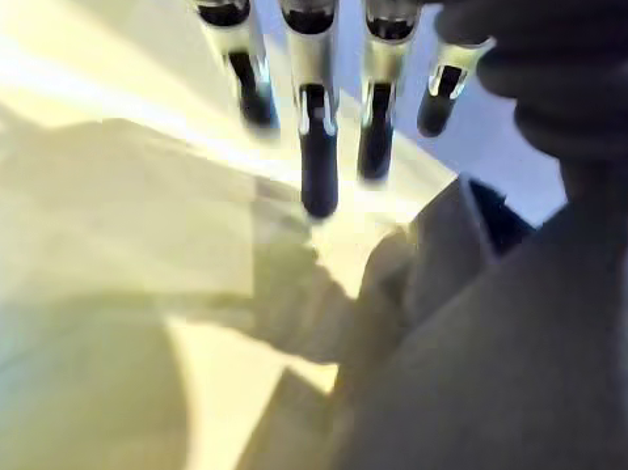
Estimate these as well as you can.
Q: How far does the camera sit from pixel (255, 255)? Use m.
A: 0.151 m.
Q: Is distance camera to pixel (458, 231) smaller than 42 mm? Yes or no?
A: No.
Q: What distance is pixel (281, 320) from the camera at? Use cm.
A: 10.7 cm.
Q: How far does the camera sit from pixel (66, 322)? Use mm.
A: 81 mm.
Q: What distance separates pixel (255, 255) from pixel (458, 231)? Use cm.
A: 8.1 cm.
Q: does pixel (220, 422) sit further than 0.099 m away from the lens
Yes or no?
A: No.
